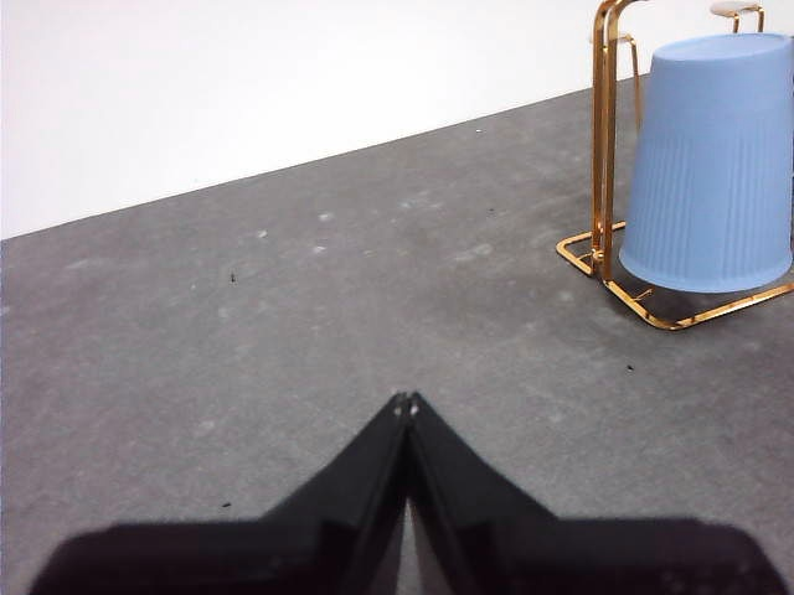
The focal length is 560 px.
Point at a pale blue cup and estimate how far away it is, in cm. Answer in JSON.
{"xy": [710, 207], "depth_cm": 26.4}
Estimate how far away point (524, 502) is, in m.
0.083
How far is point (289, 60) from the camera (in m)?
0.682
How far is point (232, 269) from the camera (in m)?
0.507
